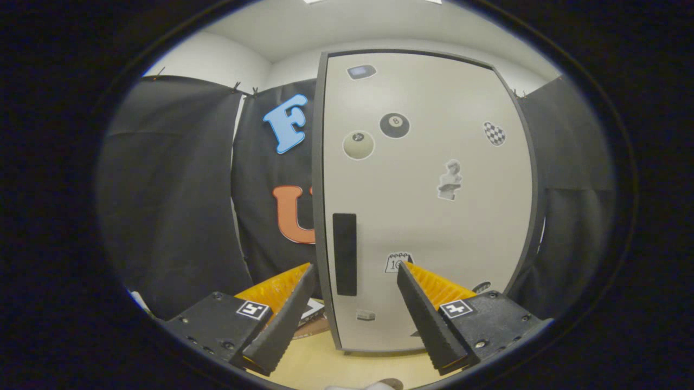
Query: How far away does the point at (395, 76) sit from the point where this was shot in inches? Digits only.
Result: 8.4
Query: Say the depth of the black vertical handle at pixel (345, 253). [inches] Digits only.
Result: 10.1
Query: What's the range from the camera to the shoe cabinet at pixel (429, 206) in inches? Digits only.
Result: 9.0
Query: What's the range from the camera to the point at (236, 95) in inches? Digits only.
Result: 32.8
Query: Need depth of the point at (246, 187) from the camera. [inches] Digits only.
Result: 37.8
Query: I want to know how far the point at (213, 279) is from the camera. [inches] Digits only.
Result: 28.5
